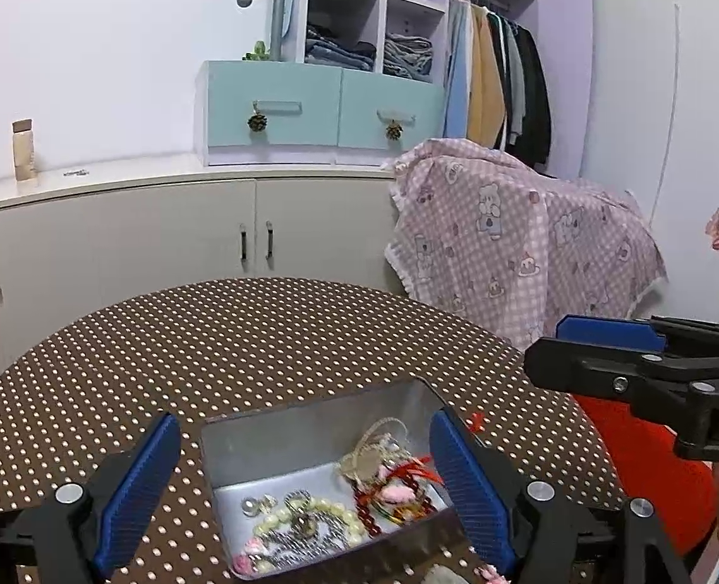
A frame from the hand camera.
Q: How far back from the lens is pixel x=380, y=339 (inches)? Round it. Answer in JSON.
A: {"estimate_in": 16}
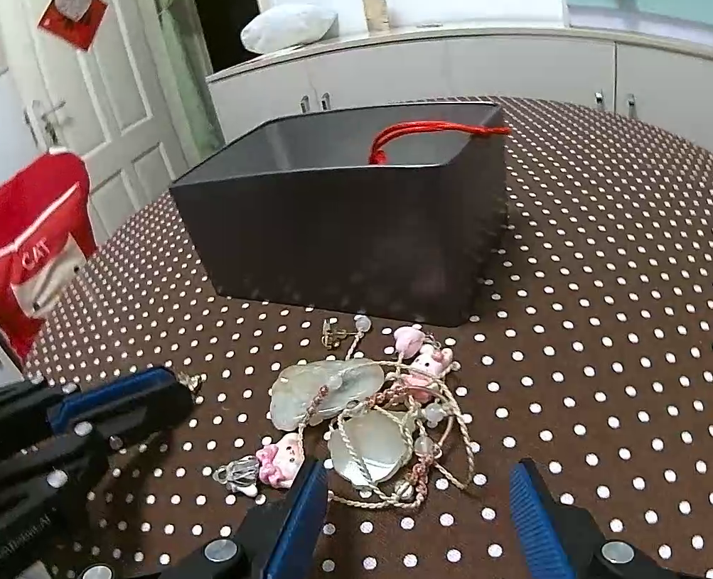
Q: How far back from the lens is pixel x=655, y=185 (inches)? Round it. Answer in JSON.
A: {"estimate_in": 9}
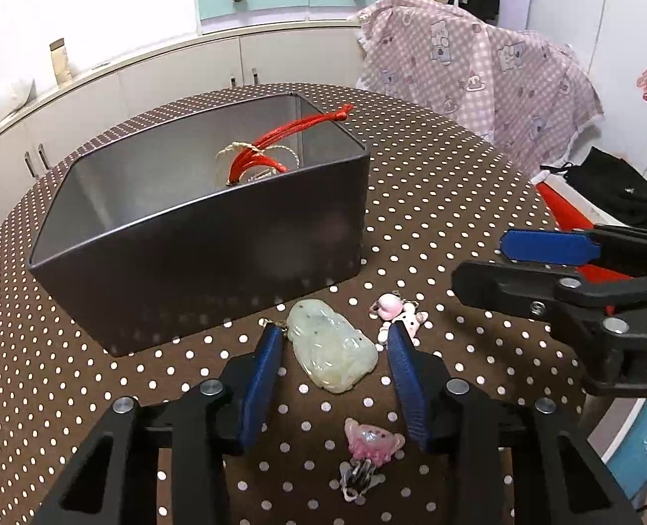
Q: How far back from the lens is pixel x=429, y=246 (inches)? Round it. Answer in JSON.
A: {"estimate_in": 7}
